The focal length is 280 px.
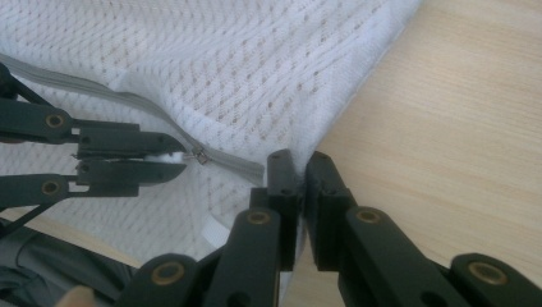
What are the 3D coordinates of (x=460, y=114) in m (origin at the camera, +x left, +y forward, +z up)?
(-0.102, 0.148, 0.021)

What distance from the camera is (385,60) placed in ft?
0.494

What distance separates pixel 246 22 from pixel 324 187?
4.78 inches

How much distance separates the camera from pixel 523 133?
0.476 ft

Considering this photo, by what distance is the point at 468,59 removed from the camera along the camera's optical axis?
0.476ft

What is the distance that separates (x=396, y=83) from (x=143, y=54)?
150 millimetres

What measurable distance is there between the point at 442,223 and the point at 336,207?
0.115 metres

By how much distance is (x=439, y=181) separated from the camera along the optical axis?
153mm

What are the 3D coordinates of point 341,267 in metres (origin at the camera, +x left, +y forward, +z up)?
(-0.019, 0.074, -0.031)

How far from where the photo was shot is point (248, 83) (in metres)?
0.157

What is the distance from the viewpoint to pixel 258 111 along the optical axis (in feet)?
0.512

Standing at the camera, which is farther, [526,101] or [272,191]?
[526,101]

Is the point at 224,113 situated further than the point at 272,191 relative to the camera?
Yes

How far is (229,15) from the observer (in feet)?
0.531

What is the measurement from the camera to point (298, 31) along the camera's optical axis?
0.151 meters

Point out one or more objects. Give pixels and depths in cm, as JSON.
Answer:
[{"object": "slider", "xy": [200, 155], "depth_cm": 16.8}]

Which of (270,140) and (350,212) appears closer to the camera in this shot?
(350,212)

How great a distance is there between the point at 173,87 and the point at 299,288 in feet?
0.467
